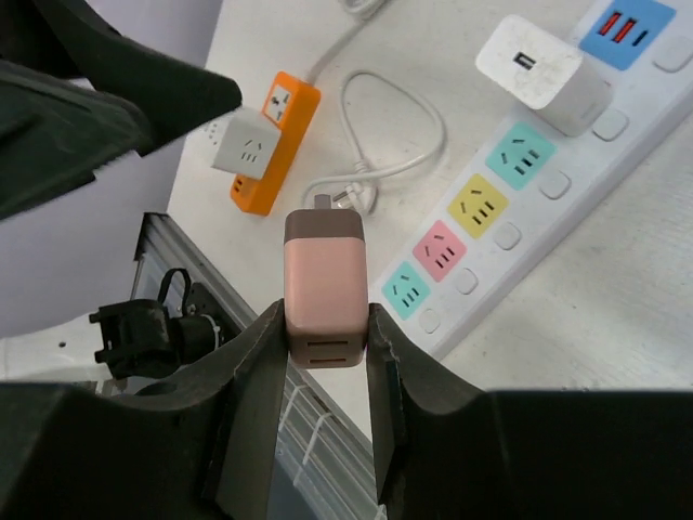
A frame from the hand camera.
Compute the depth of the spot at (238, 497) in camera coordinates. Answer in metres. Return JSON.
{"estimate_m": 0.085}
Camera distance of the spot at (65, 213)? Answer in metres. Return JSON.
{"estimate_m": 0.675}
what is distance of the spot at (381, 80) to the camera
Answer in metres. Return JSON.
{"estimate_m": 0.397}
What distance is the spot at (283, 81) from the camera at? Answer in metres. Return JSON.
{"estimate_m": 0.455}
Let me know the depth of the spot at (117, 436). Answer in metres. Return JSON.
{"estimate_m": 0.046}
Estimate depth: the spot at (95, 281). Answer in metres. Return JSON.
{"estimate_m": 0.759}
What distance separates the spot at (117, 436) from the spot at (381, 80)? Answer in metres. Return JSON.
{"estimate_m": 0.405}
